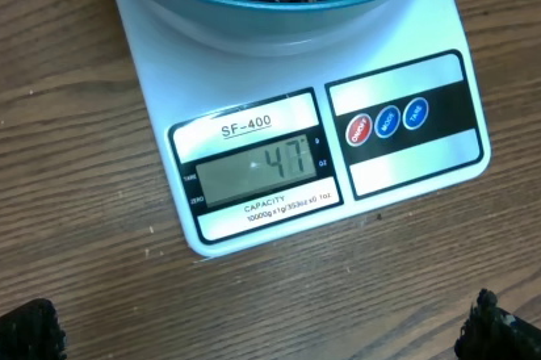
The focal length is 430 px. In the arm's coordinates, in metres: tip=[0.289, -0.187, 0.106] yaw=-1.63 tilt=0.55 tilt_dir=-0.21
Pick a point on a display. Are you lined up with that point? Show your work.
Display: pixel (271, 166)
Spot straight below the gripper: (246, 262)
Gap right in the image ≈ 0.010 m
Gap up in the image ≈ 0.046 m
Image right, in the arm's axes = (cos(yaw), sin(yaw)) = (cos(-1.63), sin(-1.63)) = (-0.059, -0.998)
Image up, in the arm's axes = (-sin(yaw), cos(yaw)) = (0.998, -0.059)
Move = gap right * image right + gap up * image up = 0.010 * (-0.059, -0.998) + 0.046 * (0.998, -0.059) = (0.045, -0.013) m
Target = tip + move = (0.289, -0.187) + (0.045, -0.013) = (0.334, -0.200) m
Length of the move = sqrt(0.045^2 + (-0.013)^2) = 0.047 m
Lined up (within 0.02 m)? 0.047 >= 0.02, so no
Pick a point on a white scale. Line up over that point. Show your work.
White scale: pixel (319, 133)
Spot straight below the gripper: (246, 262)
Gap right in the image ≈ 0.032 m
Gap up in the image ≈ 0.061 m
Image right, in the arm's axes = (cos(yaw), sin(yaw)) = (cos(-1.63), sin(-1.63)) = (-0.059, -0.998)
Image up, in the arm's axes = (-sin(yaw), cos(yaw)) = (0.998, -0.059)
Move = gap right * image right + gap up * image up = 0.032 * (-0.059, -0.998) + 0.061 * (0.998, -0.059) = (0.059, -0.036) m
Target = tip + move = (0.289, -0.187) + (0.059, -0.036) = (0.348, -0.223) m
Length of the move = sqrt(0.059^2 + (-0.036)^2) = 0.069 m
Lined up to begin with (within 0.02 m)? 0.069 >= 0.02, so no
